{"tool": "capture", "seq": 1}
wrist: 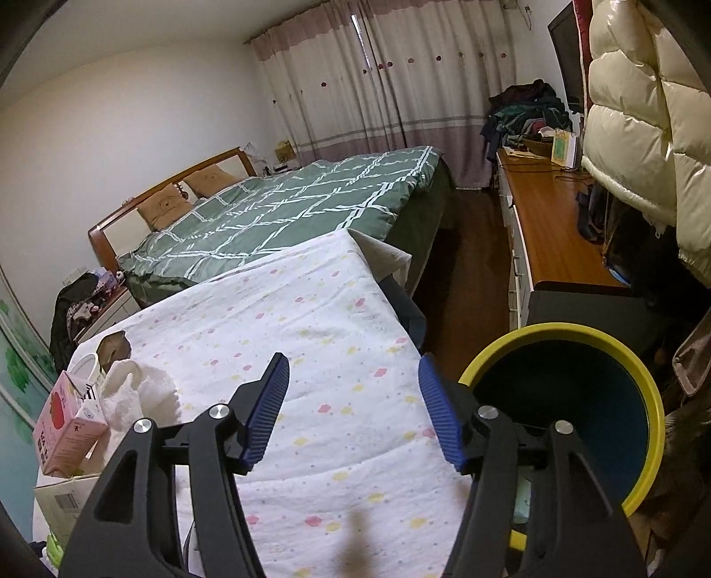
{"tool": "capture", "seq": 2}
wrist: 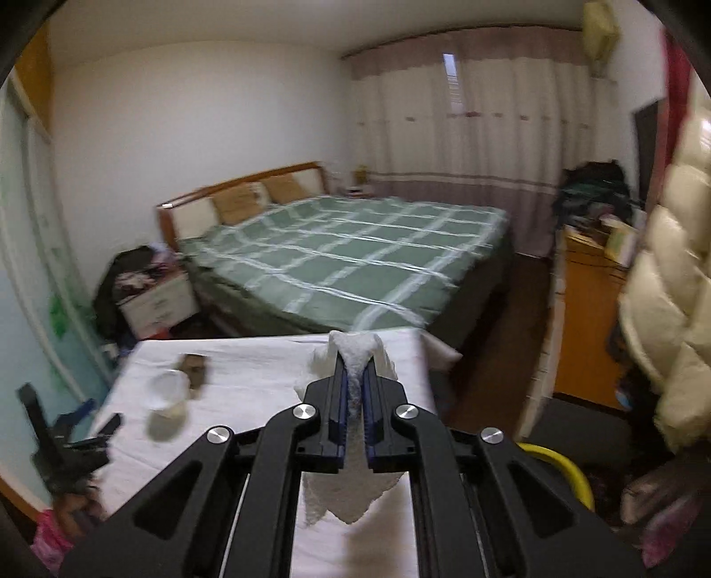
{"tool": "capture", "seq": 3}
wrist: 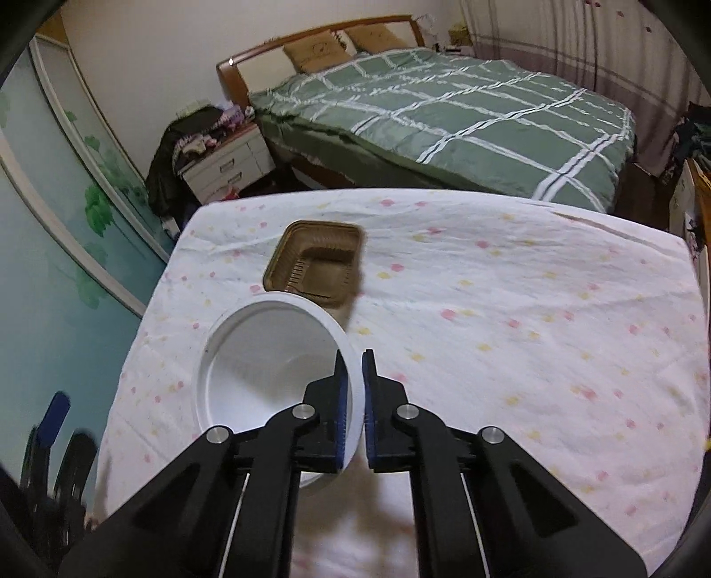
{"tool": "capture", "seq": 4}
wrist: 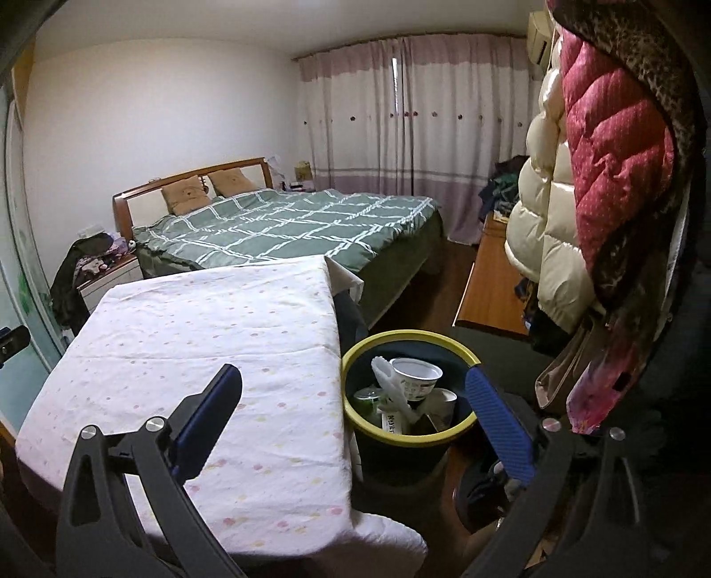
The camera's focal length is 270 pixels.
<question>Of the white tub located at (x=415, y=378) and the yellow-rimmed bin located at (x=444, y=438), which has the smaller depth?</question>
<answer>the yellow-rimmed bin</answer>
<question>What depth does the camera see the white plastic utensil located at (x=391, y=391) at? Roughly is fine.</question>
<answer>40 cm</answer>
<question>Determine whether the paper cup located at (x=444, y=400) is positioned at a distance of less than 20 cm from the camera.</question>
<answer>no</answer>
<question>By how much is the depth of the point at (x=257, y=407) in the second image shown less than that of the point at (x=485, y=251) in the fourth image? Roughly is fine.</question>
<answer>79 cm</answer>
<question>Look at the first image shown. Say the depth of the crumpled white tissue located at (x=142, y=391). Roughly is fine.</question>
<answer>16 cm</answer>
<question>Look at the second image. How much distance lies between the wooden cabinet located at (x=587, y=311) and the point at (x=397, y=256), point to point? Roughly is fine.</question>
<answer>87 cm</answer>
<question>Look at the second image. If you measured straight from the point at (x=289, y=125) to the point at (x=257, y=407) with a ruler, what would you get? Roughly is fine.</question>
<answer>306 cm</answer>
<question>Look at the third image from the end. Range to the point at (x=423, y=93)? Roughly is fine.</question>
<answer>241 cm</answer>
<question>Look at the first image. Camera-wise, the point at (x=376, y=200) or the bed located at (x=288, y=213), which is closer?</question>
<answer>the point at (x=376, y=200)</answer>
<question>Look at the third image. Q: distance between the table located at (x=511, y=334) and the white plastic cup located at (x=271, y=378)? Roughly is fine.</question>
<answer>16 cm</answer>
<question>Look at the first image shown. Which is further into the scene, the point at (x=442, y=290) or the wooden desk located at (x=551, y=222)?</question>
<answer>the point at (x=442, y=290)</answer>
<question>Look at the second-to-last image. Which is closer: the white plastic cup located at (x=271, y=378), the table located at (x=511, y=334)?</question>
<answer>the white plastic cup</answer>
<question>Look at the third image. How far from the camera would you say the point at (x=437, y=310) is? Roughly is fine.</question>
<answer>19 cm</answer>
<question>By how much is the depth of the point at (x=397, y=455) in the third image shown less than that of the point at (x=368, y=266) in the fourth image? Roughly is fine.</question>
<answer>112 cm</answer>
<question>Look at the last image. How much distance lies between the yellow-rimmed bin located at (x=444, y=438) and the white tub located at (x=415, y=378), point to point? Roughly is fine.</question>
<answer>13 cm</answer>
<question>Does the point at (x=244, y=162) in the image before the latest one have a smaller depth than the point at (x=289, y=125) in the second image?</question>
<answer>yes</answer>
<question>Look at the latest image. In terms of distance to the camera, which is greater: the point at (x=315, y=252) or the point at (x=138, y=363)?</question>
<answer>the point at (x=315, y=252)</answer>
